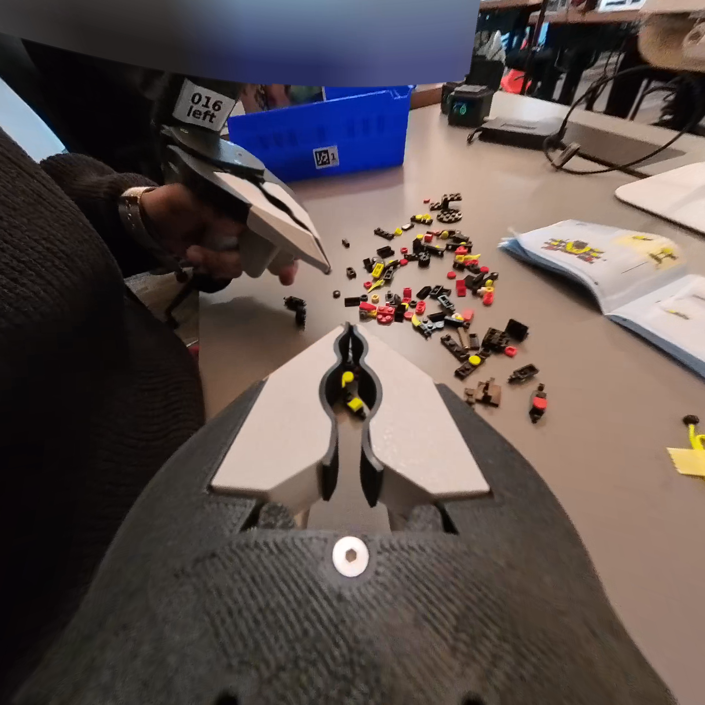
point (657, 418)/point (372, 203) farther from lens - Point (372, 203).
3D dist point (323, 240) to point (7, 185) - 11.1 inches.
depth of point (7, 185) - 5.7 inches.
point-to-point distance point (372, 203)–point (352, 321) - 9.7 inches.
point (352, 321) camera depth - 11.1 inches.
